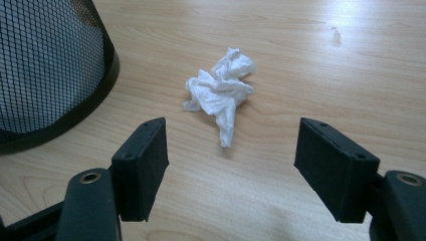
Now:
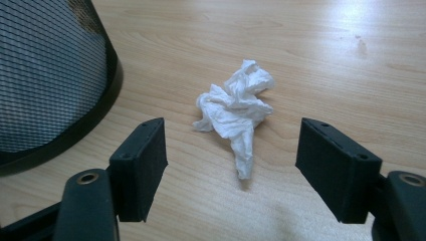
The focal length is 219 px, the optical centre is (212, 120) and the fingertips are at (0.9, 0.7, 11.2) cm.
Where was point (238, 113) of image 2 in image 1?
[224, 94]
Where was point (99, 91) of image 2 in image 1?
[97, 80]
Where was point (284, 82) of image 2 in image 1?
[266, 68]
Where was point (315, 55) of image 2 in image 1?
[295, 44]
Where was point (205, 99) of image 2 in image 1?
[193, 82]
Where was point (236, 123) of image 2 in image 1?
[220, 101]
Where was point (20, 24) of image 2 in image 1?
[24, 15]
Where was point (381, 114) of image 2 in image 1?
[349, 93]
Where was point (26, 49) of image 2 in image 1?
[29, 38]
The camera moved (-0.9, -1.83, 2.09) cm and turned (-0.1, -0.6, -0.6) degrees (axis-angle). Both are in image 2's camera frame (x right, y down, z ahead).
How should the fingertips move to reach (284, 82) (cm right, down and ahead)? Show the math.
In image 1: (266, 68)
Lens distortion: small
Without the rotation = (266, 68) rotated by (0.1, 0.6, 0.6) degrees = (269, 68)
Parallax in x = 269 - 284 = -15 px
Pixels from centre = 269 - 212 = 57 px
Depth = (focal length * move right - pixels from centre * move ahead) / parallax = (219 * (-0.9) - 57 * 2.09) / (-15) = (-197.1 - 119.13) / (-15) = -316.23 / (-15) = 21.1 cm
Right of the camera = (x - centre x) * depth / focal length = (284 - 212) * 21.1 / 219 = 6.9 cm
Down from the camera = (y - centre y) * depth / focal length = (82 - 120) * 21.1 / 219 = -3.7 cm
From the fingertips = (right, down, depth) - fingertips = (6.9, -3.7, 21.1) - (0.9, 0.7, 11.2) = (6.0, -4.4, 9.9) cm
Would the fingertips close on that exact spot? no
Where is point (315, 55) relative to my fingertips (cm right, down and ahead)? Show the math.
In image 1: (295, 44)
Lens distortion: small
Without the rotation = (295, 44) rotated by (0.1, 0.6, 0.6) degrees = (298, 44)
Parallax in x = 298 - 315 = -17 px
Pixels from centre = 298 - 212 = 86 px
Depth = (focal length * move right - pixels from centre * move ahead) / parallax = (219 * (-0.9) - 86 * 2.09) / (-17) = (-197.1 - 179.74) / (-17) = -376.84 / (-17) = 22.2 cm
Right of the camera ~ 10.6 cm
Down from the camera ~ -6.6 cm
From the fingertips = (right, down, depth) - fingertips = (10.6, -6.6, 22.2) - (0.9, 0.7, 11.2) = (9.7, -7.3, 11.0) cm
Would the fingertips close on that exact spot? no
